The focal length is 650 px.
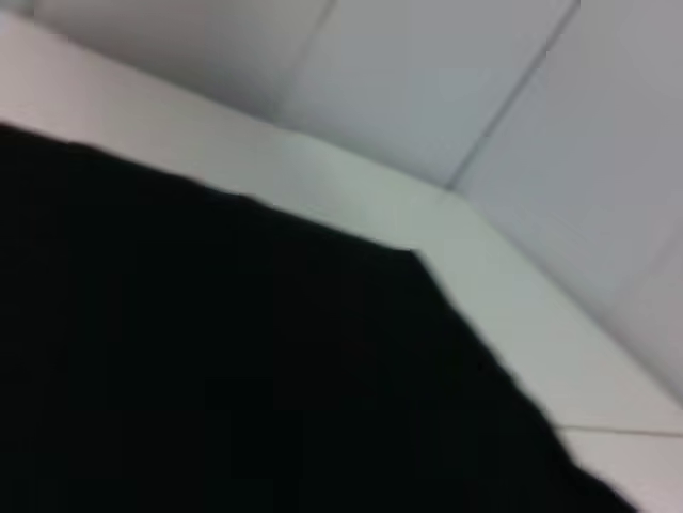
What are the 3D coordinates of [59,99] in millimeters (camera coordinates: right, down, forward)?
(-255, -148, 609)

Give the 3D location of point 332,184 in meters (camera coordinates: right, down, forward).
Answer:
(-0.002, -0.098, 0.843)

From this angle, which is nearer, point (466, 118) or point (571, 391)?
point (571, 391)

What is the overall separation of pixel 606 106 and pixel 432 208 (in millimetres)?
291

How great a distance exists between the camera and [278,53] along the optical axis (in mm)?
842

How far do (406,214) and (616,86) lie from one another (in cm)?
36.8

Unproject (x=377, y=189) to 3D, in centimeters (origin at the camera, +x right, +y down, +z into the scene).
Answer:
(6.1, -10.0, 92.6)

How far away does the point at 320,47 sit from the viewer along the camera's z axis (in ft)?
2.833

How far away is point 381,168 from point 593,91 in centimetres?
33.5

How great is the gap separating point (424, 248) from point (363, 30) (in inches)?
12.01

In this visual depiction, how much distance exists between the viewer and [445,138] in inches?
41.26

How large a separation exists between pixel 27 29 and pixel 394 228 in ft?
1.552

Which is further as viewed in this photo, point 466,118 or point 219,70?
point 466,118

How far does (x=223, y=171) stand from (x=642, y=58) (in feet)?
2.090

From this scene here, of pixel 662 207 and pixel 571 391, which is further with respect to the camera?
pixel 662 207

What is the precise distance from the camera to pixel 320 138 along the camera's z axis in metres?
0.949

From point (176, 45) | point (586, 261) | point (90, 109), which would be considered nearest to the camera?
point (90, 109)

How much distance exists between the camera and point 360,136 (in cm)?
97.4

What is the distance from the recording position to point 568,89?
1014 mm

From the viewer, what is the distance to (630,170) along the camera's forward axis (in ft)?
3.052

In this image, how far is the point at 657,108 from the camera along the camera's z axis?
35.81 inches

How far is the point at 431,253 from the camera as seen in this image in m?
0.827

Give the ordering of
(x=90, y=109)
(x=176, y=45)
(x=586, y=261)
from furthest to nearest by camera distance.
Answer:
(x=586, y=261) > (x=176, y=45) > (x=90, y=109)
